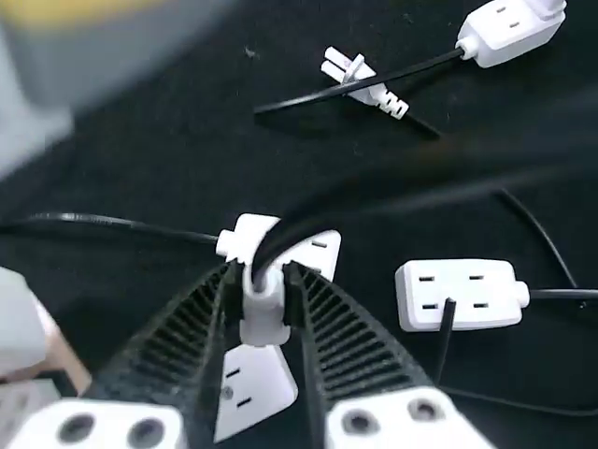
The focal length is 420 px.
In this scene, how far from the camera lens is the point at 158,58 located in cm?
25.6

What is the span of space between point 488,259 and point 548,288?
29 millimetres

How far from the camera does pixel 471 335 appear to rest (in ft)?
0.64

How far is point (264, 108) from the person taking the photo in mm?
234

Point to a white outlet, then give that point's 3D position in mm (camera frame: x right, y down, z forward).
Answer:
(317, 253), at (11, 17, 199)

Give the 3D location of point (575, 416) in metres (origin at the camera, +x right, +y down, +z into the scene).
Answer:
(0.121, 0.086, 0.182)

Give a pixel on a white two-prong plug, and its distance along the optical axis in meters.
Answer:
(261,313), 0.123 meters

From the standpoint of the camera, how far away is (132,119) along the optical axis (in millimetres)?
242

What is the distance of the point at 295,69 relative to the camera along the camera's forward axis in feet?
0.81

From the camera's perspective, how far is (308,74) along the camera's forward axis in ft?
0.81

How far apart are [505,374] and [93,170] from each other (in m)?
0.23

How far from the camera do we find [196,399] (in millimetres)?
81

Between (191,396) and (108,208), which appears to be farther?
(108,208)

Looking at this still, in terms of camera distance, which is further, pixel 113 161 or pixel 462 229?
pixel 113 161

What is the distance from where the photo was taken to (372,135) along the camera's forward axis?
0.761 feet

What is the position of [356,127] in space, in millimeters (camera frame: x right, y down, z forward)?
(35, -49, 234)

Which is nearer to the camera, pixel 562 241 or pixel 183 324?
pixel 183 324

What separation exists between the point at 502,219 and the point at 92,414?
7.83 inches

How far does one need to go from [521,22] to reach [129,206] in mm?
232
